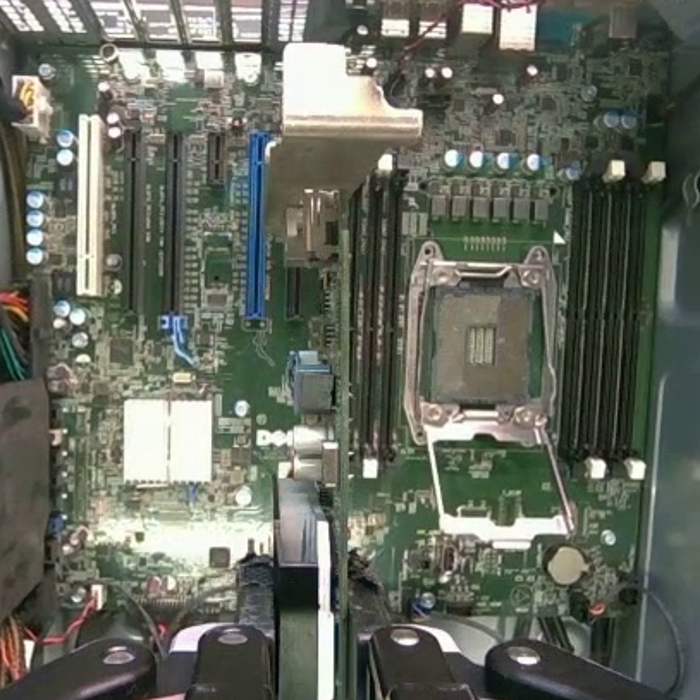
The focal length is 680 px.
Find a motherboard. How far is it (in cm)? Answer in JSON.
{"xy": [432, 355], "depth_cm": 34.4}
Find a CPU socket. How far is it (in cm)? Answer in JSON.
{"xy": [482, 317], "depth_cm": 34.3}
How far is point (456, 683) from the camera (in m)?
0.092
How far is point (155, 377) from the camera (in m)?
0.342
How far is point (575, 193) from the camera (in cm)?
33.9
